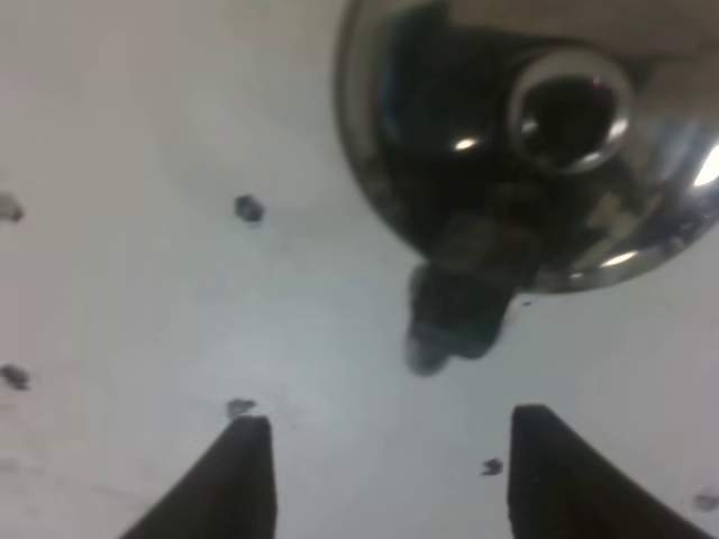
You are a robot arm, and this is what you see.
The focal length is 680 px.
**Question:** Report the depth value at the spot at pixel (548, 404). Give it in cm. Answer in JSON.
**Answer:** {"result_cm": 22.4}

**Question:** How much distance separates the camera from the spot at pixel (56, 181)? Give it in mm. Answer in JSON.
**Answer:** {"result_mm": 224}

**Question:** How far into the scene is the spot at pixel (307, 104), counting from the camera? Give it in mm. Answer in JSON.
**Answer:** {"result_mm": 208}

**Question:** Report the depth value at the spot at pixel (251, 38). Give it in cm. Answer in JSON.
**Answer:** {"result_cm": 20.5}

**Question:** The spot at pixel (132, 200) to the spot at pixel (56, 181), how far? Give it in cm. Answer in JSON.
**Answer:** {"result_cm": 2.5}

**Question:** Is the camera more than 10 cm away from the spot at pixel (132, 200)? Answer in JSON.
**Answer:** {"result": true}

